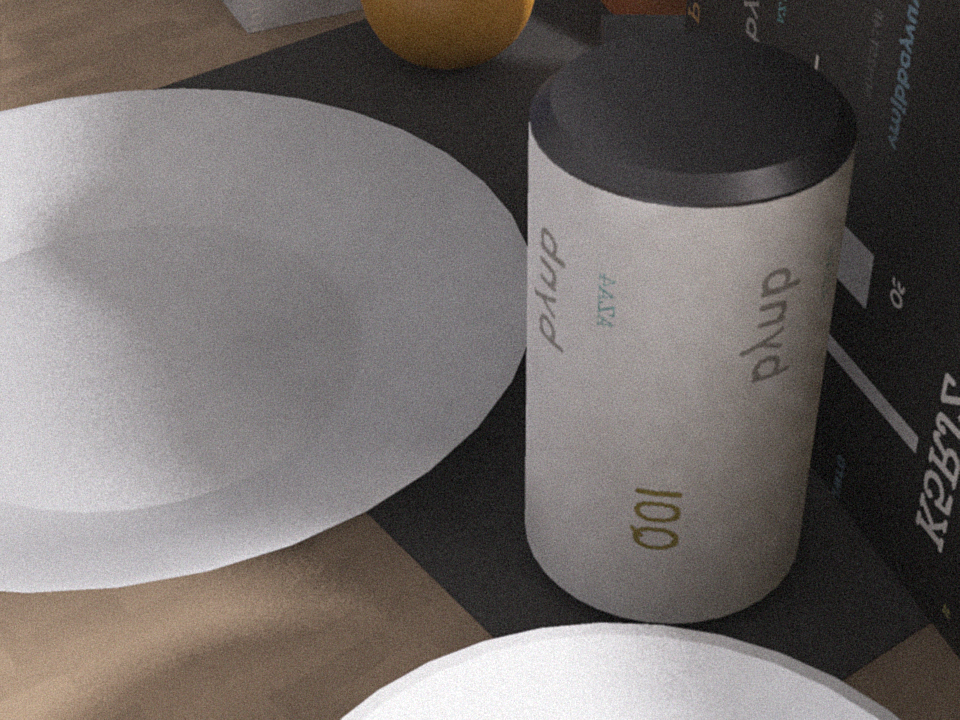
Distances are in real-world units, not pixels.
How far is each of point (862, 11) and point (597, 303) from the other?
89 mm

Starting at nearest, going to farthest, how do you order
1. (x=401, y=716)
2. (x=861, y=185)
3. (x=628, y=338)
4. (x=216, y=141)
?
1. (x=401, y=716)
2. (x=628, y=338)
3. (x=861, y=185)
4. (x=216, y=141)

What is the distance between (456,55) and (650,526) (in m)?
0.260

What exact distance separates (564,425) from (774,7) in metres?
0.115

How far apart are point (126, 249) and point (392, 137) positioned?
0.287 feet

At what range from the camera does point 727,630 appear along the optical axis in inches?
15.56

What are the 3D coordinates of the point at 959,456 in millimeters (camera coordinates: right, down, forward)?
(103, 21, 367)

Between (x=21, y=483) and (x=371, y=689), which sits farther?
(x=21, y=483)

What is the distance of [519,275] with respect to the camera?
46.6 centimetres

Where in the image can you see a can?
[678,318]

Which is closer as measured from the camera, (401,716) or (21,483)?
(401,716)

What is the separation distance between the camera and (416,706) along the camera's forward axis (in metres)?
0.320

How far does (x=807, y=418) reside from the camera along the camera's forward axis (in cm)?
37.2

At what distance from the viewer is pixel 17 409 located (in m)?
0.455

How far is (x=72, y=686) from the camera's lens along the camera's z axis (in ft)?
1.262

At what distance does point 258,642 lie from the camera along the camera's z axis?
0.395m

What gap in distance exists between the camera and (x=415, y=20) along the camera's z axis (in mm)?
577

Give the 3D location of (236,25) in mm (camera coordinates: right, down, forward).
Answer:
(-91, -125, 640)
